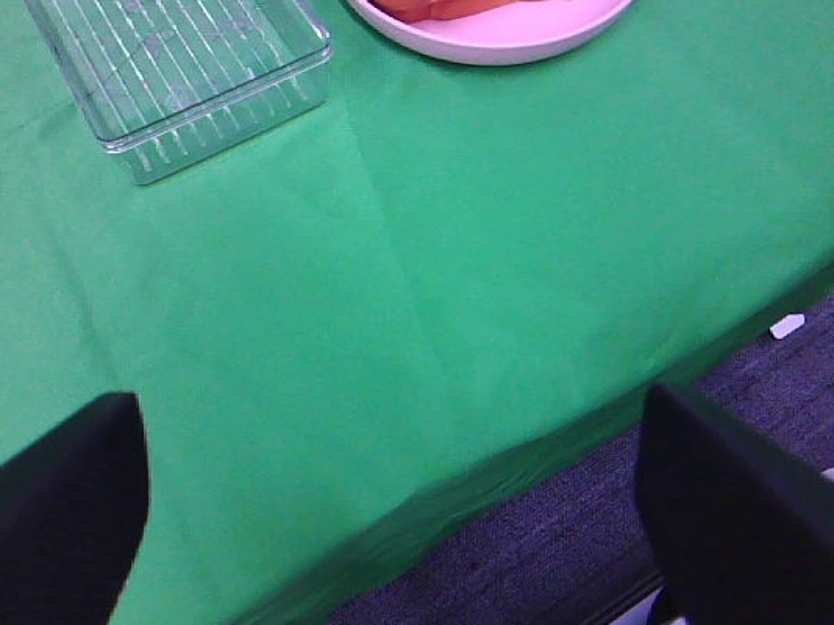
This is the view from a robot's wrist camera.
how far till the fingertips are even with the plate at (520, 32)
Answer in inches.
15.4 in

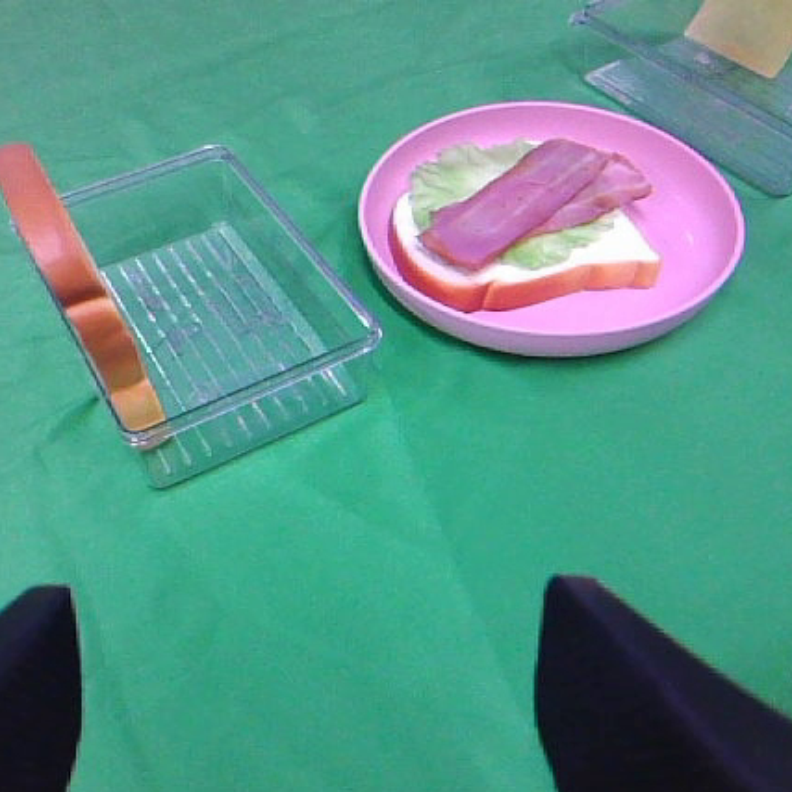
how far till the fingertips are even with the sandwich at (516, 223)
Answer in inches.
15.7 in

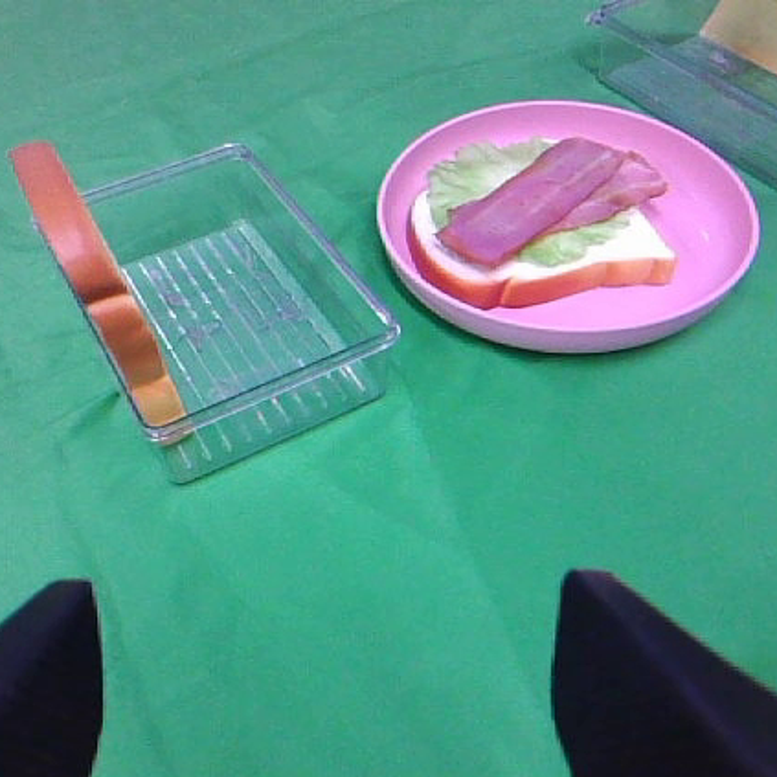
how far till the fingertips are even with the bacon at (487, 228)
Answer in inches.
15.7 in

